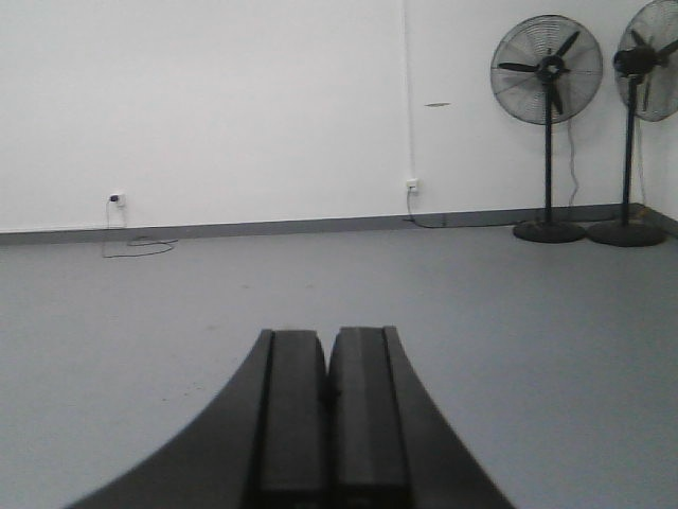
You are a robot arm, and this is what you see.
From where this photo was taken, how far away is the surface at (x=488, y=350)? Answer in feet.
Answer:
6.2
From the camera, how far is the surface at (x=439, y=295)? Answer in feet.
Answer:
7.7
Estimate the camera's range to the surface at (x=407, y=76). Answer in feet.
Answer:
10.2
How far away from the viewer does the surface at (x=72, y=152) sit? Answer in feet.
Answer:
11.1
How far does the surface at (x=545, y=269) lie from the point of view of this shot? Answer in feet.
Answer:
8.4
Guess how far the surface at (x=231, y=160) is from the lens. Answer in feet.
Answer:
11.0
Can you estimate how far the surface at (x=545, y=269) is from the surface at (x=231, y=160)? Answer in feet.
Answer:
6.4
